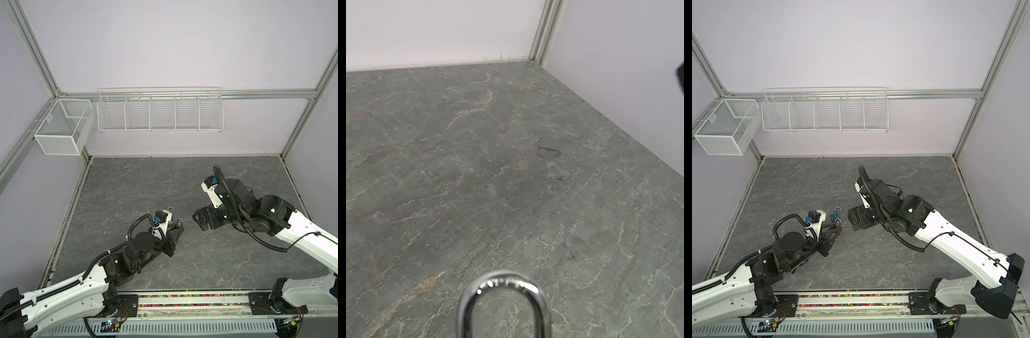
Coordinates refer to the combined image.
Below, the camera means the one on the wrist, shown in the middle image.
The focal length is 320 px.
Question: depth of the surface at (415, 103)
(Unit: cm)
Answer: The depth is 55.5 centimeters.

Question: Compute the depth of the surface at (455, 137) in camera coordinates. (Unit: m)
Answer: Estimated at 0.516 meters.

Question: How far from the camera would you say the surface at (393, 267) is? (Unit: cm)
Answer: That's 31.8 centimeters.

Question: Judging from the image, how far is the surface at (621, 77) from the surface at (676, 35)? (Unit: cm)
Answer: Looks like 12.3 centimeters.

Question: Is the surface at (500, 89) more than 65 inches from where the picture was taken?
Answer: no

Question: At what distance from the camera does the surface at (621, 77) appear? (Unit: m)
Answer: Close to 0.746 meters.

